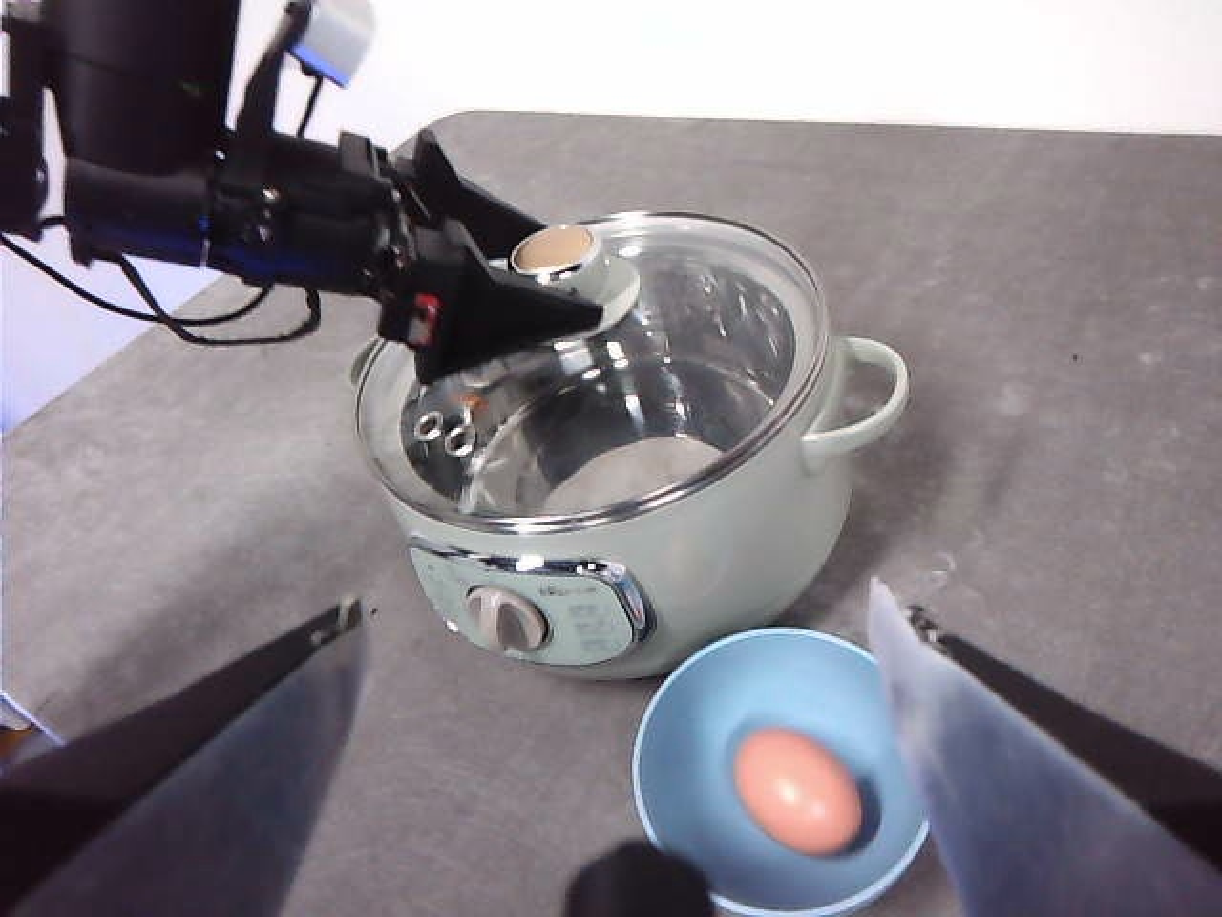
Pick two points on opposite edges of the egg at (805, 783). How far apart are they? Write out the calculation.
Physical size ~ 4.3 cm
Opposite edges: (758, 825), (836, 757)
Apparent size = sqrt((836 - 758)**2 + (825 - 757)**2) = 103 px
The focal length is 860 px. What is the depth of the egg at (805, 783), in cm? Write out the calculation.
Distance = focal length * physical size / apparent size = 860 * 4.3 / 103 = 35.9 cm
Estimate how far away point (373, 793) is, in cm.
43.4
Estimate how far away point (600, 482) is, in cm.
52.6
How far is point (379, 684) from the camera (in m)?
0.482
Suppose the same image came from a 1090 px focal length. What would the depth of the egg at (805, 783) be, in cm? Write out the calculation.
Distance = focal length * physical size / apparent size = 1090 * 4.3 / 103 = 45.5 cm
